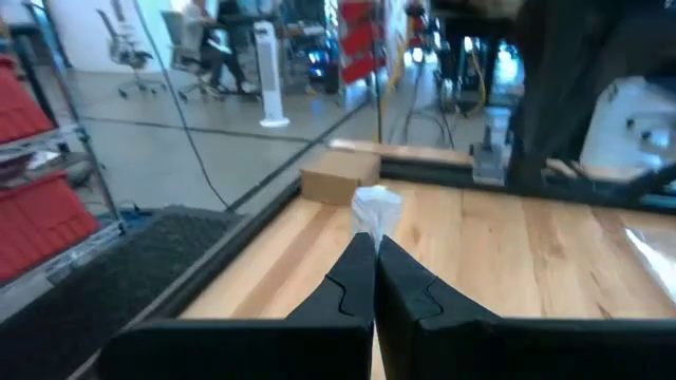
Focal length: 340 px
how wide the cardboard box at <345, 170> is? Somewhere near 0.133 metres.
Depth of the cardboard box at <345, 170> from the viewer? The depth is 0.563 metres.
